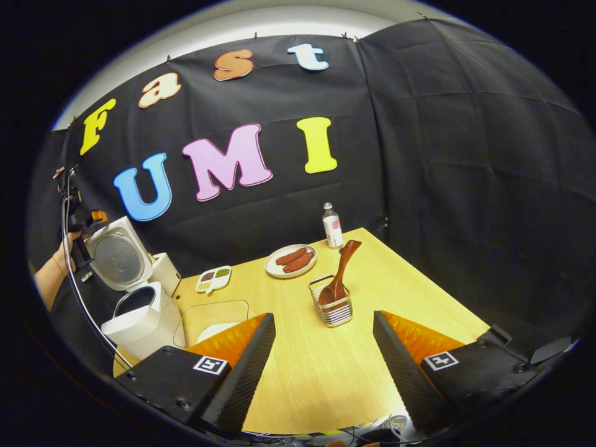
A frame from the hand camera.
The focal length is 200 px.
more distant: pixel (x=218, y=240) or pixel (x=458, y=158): pixel (x=218, y=240)
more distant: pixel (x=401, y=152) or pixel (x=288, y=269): pixel (x=401, y=152)
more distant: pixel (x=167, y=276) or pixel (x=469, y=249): pixel (x=167, y=276)
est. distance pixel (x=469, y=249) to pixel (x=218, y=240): 1153mm
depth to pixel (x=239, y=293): 642mm
